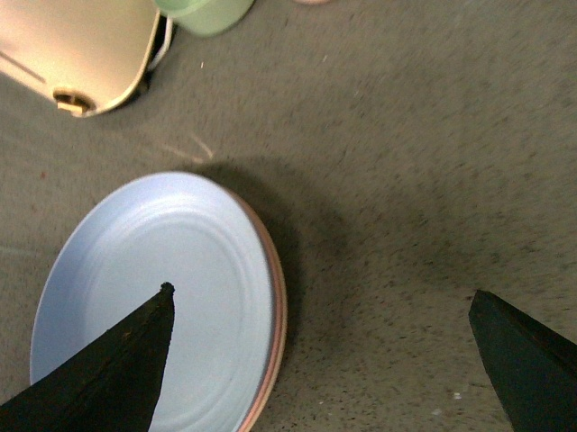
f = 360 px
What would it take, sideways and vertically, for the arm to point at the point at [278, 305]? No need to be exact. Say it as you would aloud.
One centimetre left, nine centimetres down
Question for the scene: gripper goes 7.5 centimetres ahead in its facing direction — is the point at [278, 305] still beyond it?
Yes
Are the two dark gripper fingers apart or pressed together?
Apart
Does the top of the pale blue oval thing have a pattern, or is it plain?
It's plain
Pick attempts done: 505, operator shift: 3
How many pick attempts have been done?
505 pick attempts
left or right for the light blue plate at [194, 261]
Left
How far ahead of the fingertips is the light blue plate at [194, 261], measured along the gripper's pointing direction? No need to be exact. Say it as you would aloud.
Fifteen centimetres
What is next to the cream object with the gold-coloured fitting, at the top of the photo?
A light green object is next to it.
